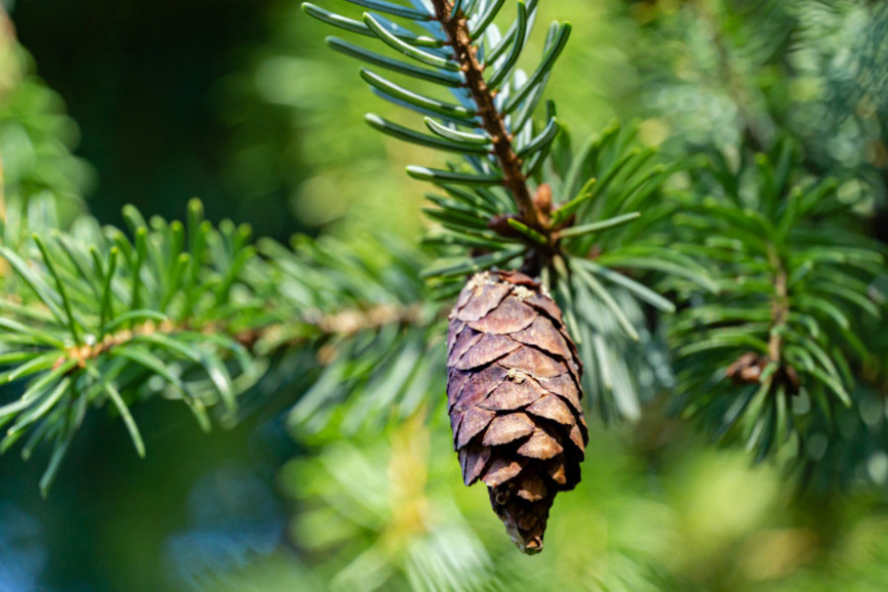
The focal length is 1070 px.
Question: Quick one: is the brown pine cone located at (514, 400) under 2 inches wide?
Answer: yes

Question: Next: overall length of the brown pine cone located at (514, 400). (Unit: inches) Roughly is fine. Spell it out.
Answer: two inches

Question: Between the brown pine cone located at (514, 400) and the brown twig located at (254, 333), which is nearer the lens?
Answer: the brown pine cone

